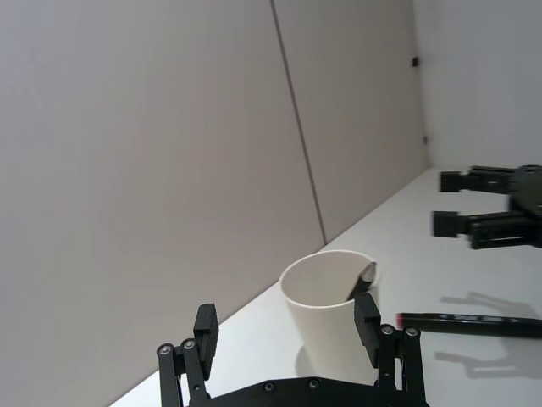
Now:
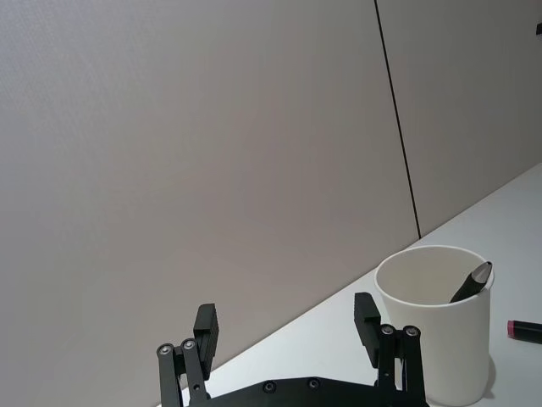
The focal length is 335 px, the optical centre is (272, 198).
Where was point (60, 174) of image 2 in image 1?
out of view
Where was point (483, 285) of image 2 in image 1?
[370, 283]
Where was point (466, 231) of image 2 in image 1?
[363, 236]
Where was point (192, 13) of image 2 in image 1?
[90, 20]
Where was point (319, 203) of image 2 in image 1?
[229, 215]
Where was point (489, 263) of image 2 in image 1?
[374, 263]
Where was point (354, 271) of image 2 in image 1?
[265, 280]
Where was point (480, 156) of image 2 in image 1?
[373, 170]
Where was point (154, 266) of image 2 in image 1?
[46, 290]
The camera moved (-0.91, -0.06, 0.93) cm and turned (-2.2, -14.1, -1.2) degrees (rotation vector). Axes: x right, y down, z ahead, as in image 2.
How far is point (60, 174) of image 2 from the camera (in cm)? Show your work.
Match in image 1: out of view, so can't triangulate
Depth ≈ 29.7 cm
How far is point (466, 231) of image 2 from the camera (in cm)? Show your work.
Match in image 1: (363, 236)
Lens distortion: small
Corrected for the turn = (363, 236) rotated by (2.2, 14.1, 1.2) degrees = (459, 229)
Shift in x = 459 - 466 = -7 px, too small to triangulate
Depth ≈ 51.2 cm
